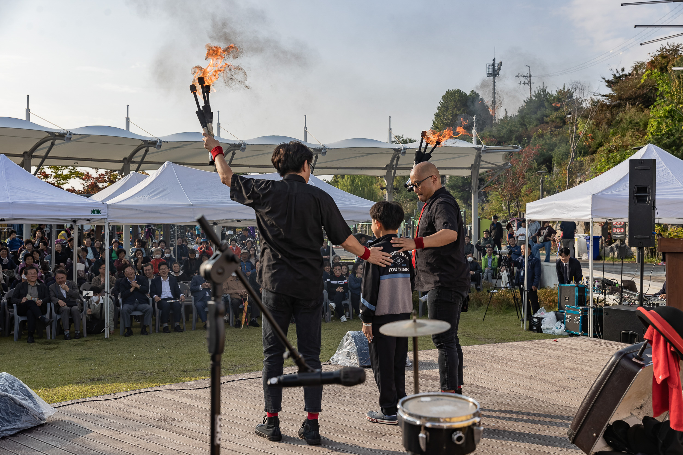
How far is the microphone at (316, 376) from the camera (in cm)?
211.1
